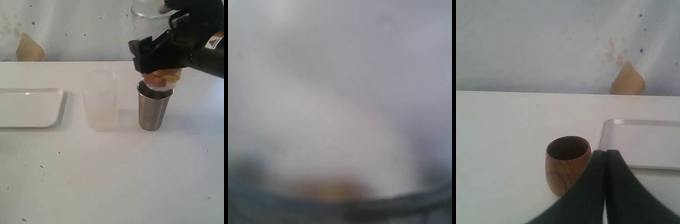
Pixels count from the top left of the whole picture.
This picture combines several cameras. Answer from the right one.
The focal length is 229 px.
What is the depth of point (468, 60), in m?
0.780
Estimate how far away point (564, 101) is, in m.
0.696
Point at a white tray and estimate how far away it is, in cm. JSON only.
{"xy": [661, 144], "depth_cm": 48.4}
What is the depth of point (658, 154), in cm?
45.5
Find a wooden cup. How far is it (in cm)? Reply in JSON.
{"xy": [567, 161], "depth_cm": 31.6}
